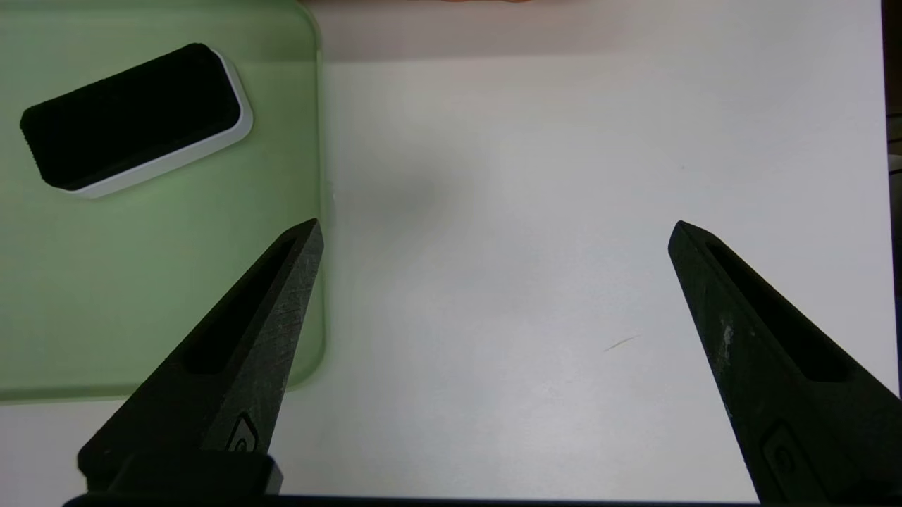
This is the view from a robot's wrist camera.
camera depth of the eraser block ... 11.1 inches
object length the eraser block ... 5.2 inches
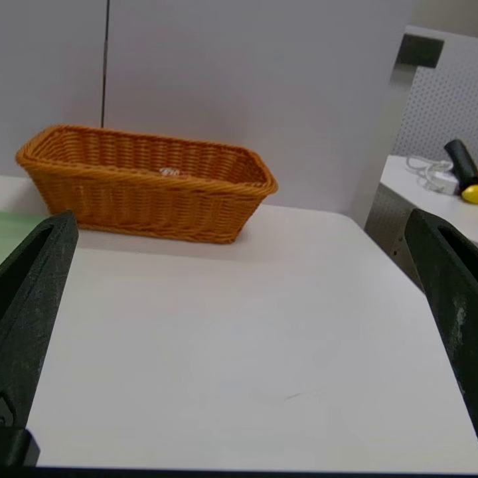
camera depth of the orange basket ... 18.4 inches
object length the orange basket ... 10.0 inches
